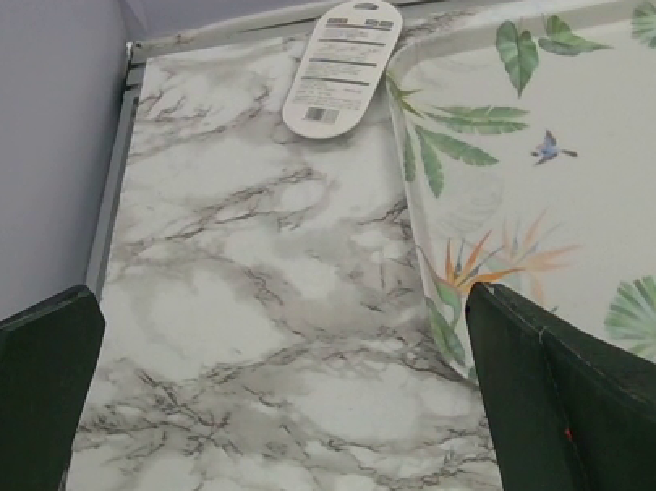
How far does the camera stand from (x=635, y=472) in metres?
0.08

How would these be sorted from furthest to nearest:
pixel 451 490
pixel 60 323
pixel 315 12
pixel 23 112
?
pixel 315 12
pixel 23 112
pixel 451 490
pixel 60 323

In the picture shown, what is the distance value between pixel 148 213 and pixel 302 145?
0.449ft

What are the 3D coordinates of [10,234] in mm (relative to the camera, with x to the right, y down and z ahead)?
(-216, -8, 425)

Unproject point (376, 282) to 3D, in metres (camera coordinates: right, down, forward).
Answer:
(0.034, 0.026, 0.445)

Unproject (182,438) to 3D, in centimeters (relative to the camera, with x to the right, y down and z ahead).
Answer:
(-9.4, 12.4, 41.3)

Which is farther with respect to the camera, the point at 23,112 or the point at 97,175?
the point at 97,175

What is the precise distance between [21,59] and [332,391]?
324 mm

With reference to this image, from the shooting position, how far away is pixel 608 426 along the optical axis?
0.08 m

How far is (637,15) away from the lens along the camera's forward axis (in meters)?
0.52

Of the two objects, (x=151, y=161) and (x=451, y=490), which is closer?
(x=451, y=490)

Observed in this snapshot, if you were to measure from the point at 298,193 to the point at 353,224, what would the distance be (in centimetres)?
5.4

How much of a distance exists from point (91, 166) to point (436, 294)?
0.32 meters

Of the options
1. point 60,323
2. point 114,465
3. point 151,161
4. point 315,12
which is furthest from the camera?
point 315,12

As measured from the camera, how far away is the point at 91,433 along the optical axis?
0.42 m

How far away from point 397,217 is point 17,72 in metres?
0.29

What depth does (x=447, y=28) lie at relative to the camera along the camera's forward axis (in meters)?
0.56

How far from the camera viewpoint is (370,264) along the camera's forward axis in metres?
0.45

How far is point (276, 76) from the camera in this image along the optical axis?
0.57 m

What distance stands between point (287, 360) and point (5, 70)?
0.28m

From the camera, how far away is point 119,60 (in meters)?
0.61

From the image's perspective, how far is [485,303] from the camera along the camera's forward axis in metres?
0.14

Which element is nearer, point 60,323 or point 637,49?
point 60,323
